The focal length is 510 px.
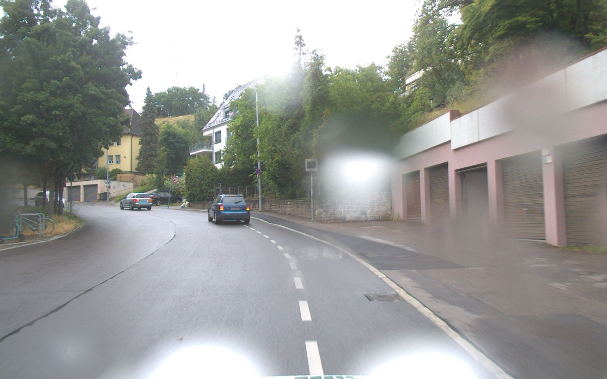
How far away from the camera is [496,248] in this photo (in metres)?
12.8

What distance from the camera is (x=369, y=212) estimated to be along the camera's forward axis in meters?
26.4

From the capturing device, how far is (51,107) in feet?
69.1

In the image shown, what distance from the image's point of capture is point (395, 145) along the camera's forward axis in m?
25.4

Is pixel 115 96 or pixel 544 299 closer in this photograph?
pixel 544 299

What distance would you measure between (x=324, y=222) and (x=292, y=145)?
735 centimetres

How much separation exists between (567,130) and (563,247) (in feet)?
8.96

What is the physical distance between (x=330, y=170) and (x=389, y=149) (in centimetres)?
326

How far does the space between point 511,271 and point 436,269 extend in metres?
1.35

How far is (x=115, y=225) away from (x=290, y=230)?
11.1m

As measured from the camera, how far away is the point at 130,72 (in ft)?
86.7

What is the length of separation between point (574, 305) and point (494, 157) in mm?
9970

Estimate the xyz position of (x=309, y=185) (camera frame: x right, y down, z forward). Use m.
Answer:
(0.06, -0.03, 28.58)

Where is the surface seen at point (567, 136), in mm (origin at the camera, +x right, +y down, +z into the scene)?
(6352, -1162, 12505)

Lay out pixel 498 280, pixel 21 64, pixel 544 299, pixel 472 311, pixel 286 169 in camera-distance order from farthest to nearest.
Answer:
pixel 286 169, pixel 21 64, pixel 498 280, pixel 544 299, pixel 472 311

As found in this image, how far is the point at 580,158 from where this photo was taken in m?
12.5

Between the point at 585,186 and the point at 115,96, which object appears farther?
the point at 115,96

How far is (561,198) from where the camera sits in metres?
12.9

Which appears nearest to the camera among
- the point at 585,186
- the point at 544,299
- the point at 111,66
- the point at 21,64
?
the point at 544,299

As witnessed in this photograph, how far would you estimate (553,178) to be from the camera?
13.1 m

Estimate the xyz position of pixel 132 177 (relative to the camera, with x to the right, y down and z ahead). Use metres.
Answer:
(-26.61, -1.26, 77.08)

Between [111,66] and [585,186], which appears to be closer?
[585,186]

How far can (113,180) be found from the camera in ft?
228
